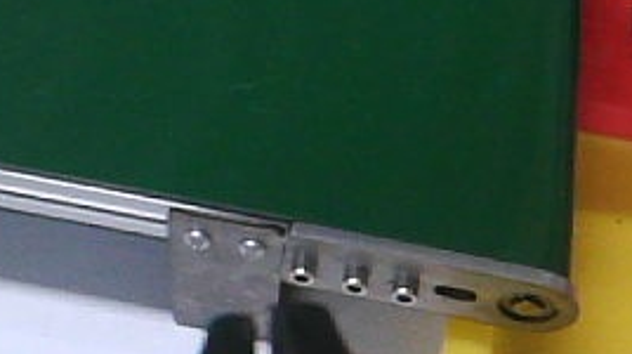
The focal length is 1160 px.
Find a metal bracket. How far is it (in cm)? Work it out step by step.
Pixel: (237, 265)
Edge pixels: (172, 266), (550, 271)
Apparent span = √((550 − 172)² + (271 − 266)²) = 378 px
Actual span ≈ 10.8 cm
Depth = focal length × actual span / apparent span = 1160 × 10.8 / 378 = 33.1 cm
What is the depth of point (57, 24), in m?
0.356
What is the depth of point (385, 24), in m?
0.361
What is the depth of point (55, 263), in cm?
38.8
